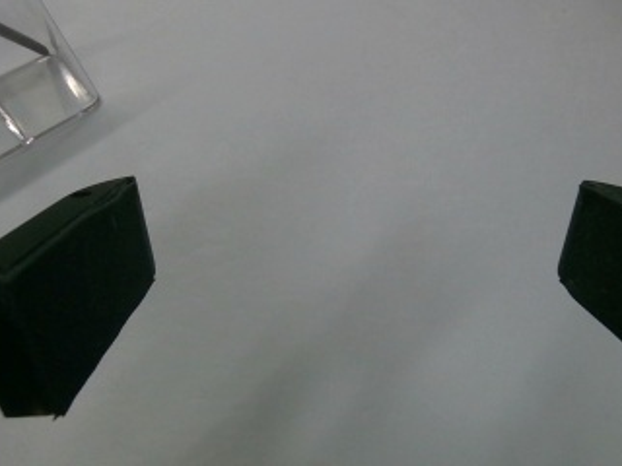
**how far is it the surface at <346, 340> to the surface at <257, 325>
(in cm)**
roughly 3.6 cm

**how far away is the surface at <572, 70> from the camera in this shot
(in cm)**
roughly 22.8 cm

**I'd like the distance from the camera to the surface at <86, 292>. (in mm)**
roughly 72 mm

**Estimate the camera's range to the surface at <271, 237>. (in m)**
roughly 0.187 m

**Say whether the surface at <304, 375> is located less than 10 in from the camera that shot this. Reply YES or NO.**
YES

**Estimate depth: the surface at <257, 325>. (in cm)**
roughly 16.8 cm

